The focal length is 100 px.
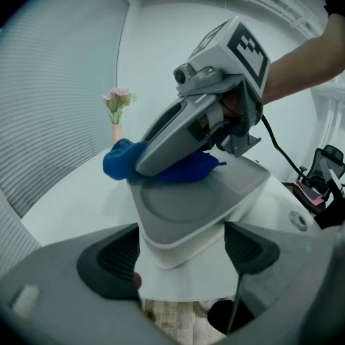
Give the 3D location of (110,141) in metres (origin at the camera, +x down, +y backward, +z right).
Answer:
(-0.300, -0.888, -0.603)

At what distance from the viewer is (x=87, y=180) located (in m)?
0.263

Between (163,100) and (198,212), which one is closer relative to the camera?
(198,212)

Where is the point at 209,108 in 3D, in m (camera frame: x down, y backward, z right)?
(-0.067, -0.090, 0.038)

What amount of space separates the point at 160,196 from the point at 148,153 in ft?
0.158

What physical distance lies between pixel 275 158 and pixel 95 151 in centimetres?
215.2

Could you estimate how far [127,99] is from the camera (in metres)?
0.375

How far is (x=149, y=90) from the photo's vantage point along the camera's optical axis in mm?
855

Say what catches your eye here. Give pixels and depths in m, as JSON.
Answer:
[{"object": "cloth", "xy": [123, 159], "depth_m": 0.113}]

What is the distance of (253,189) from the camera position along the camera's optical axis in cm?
10.9

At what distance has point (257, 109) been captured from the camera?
9.2 centimetres

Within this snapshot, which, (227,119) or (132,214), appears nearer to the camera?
(227,119)

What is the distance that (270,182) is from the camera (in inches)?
10.08

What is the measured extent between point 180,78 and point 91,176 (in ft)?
1.134

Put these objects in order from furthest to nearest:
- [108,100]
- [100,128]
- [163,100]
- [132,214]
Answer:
[163,100] > [100,128] > [108,100] > [132,214]

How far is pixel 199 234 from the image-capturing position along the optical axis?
0.236 feet

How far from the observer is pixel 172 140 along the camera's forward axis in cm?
10.3

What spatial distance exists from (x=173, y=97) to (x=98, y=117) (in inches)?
28.53
